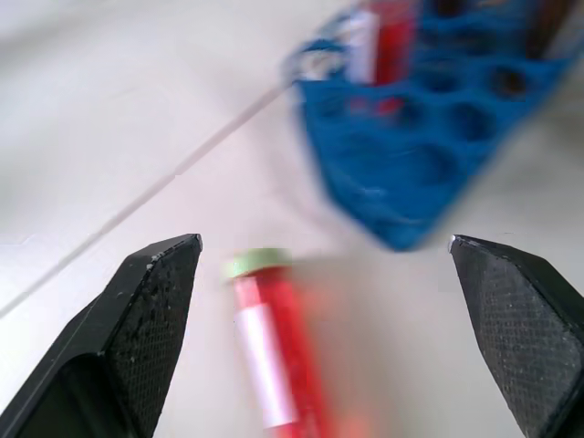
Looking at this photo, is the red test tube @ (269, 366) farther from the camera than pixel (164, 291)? yes
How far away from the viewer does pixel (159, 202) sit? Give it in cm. around 25.4 cm
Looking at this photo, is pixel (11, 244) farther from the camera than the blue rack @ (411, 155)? yes
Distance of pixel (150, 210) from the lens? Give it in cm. around 25.2 cm
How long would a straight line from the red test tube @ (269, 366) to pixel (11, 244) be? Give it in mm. around 213 mm
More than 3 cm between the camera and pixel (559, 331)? yes
